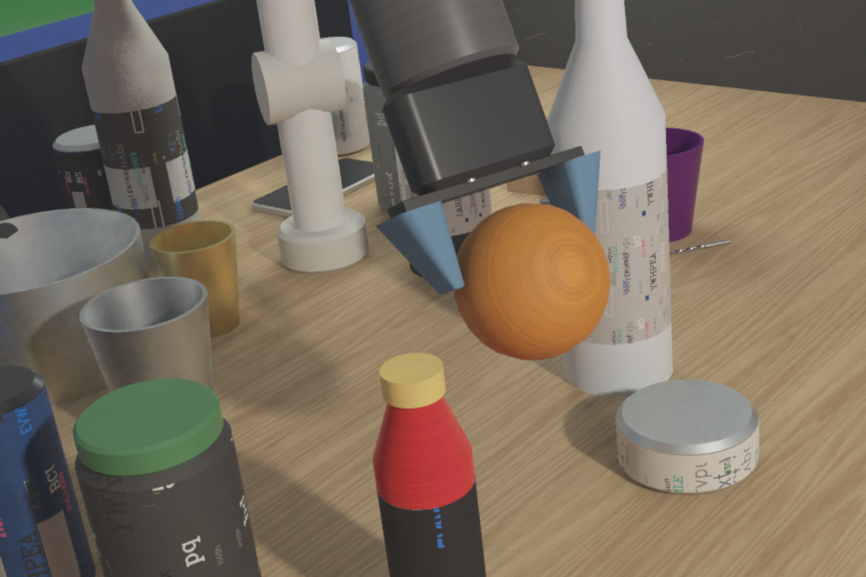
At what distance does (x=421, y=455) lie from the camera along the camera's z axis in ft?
1.87

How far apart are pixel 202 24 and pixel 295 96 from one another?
70.9 centimetres

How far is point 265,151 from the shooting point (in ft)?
5.92

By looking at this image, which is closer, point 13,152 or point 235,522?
point 235,522

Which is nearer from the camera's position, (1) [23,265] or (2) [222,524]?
(2) [222,524]

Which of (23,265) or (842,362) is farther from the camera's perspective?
(23,265)

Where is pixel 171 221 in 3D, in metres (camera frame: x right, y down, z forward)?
(-0.238, -0.061, 1.121)

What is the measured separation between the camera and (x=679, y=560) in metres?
0.67

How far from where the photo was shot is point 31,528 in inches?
26.03

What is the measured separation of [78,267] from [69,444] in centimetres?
22.8

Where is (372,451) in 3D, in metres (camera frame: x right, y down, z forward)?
(-0.040, 0.107, 0.806)

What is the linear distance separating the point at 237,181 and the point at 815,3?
0.66 meters

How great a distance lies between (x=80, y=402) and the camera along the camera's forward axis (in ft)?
2.99

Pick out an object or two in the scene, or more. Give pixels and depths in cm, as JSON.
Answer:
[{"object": "jar", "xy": [163, 483], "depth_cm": 57.4}, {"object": "bottle", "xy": [425, 476], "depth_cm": 57.2}]

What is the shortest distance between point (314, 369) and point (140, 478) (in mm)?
351

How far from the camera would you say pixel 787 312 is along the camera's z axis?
92.2 cm

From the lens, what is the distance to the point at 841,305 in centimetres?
92.3

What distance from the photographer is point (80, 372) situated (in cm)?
91.1
